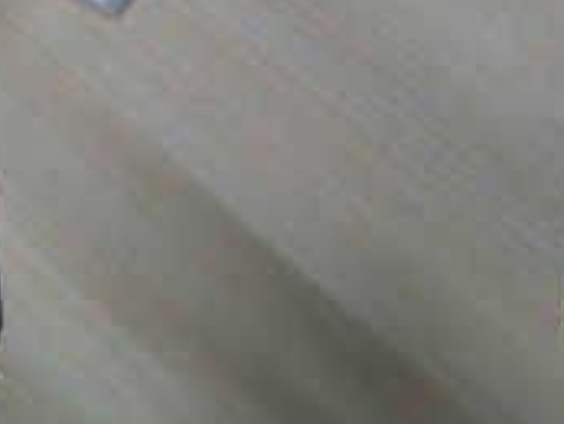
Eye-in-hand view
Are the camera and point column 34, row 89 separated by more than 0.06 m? yes
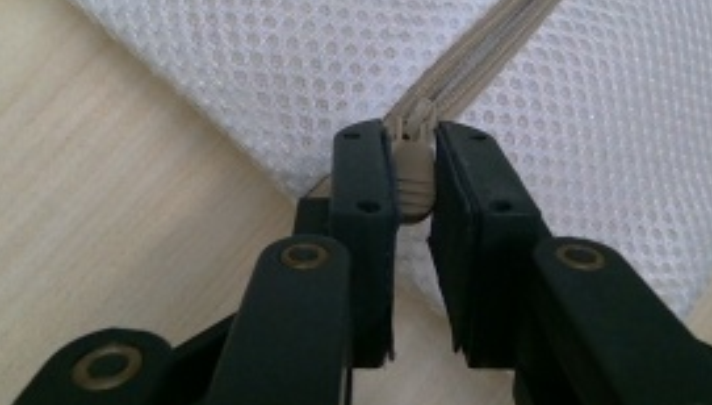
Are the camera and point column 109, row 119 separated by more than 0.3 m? no
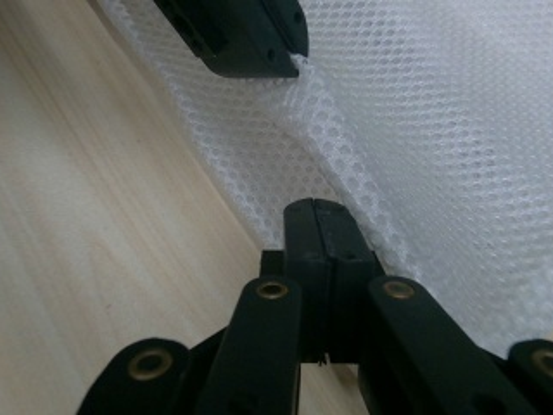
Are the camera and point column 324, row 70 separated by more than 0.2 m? no
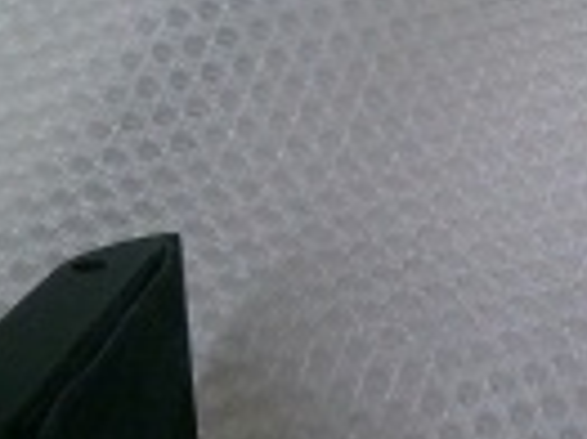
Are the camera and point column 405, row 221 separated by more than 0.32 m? no
